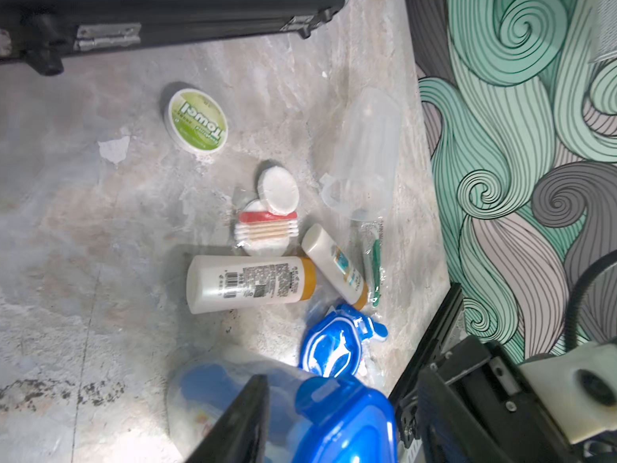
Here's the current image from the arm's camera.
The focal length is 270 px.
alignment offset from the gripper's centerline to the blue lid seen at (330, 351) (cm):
1.5 left, then 17.2 down
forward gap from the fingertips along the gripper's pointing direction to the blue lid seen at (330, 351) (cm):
15.8
